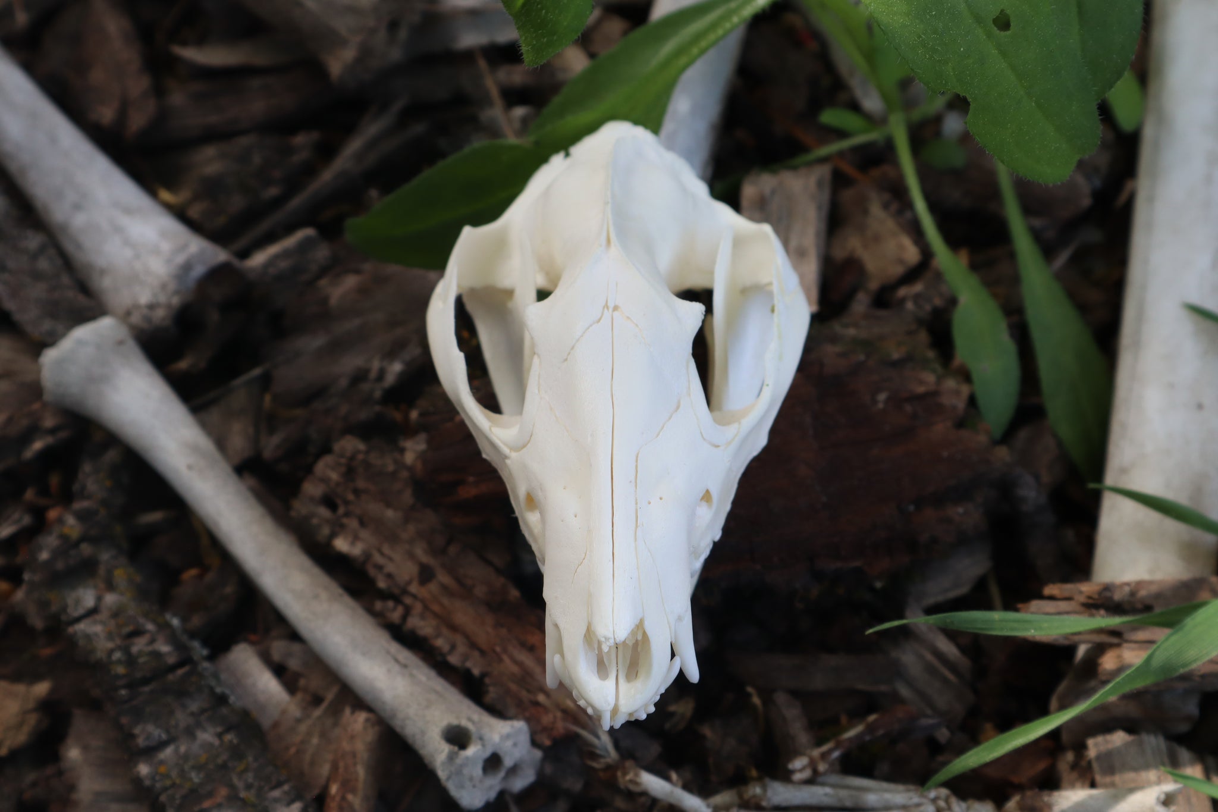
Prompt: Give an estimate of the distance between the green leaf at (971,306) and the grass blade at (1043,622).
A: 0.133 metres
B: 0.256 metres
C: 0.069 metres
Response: C

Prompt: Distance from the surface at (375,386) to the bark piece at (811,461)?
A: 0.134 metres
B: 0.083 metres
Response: B

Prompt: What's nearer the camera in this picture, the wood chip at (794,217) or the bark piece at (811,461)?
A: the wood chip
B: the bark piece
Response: B

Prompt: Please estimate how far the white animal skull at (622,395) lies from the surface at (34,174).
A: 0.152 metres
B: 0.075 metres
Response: A

